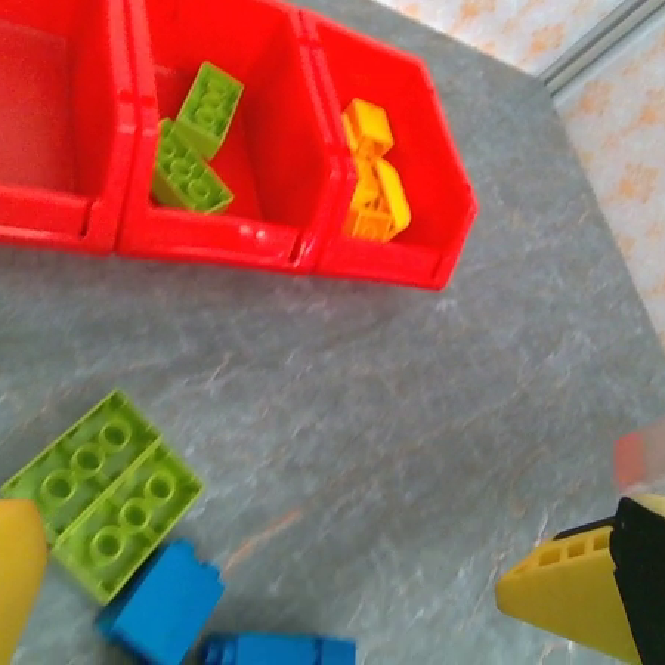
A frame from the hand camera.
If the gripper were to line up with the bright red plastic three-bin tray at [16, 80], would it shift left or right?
The bright red plastic three-bin tray at [16, 80]? left.

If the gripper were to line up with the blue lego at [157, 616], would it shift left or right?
The blue lego at [157, 616]? left.

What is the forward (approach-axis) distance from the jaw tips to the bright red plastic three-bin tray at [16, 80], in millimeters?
Roughly 286 mm.

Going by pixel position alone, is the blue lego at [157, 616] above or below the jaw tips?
In the frame, the blue lego at [157, 616] is below the jaw tips.

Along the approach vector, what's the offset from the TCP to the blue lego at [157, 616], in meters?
About 0.086 m, forward only.

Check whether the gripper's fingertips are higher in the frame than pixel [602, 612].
Yes.

